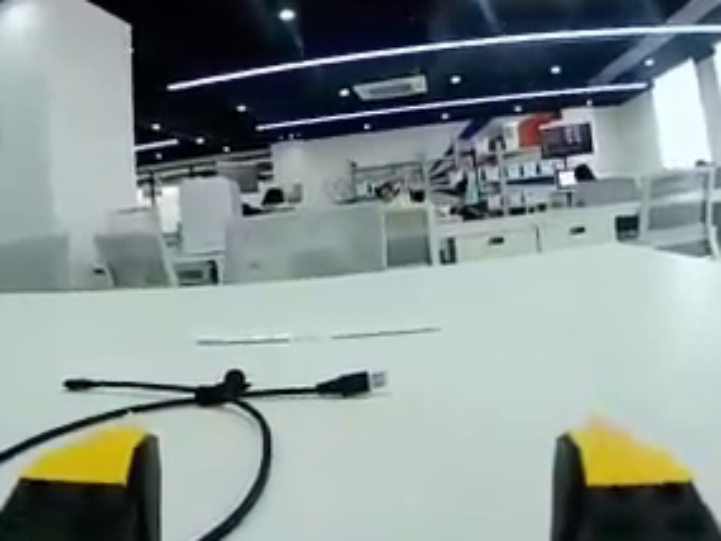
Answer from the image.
please estimate depth for pixel (1, 193)
Report lengths in m.
2.64
Need the farther of pixel (454, 160) and pixel (583, 466) from the camera.
pixel (454, 160)
Pixel (395, 145) or pixel (97, 188): which one is farther away from the camera?
pixel (395, 145)
Give me the depth of pixel (360, 117). Report lengths in m.
5.29
What's the distance to pixel (317, 66) from the camera position? Report lengths in m.
5.15
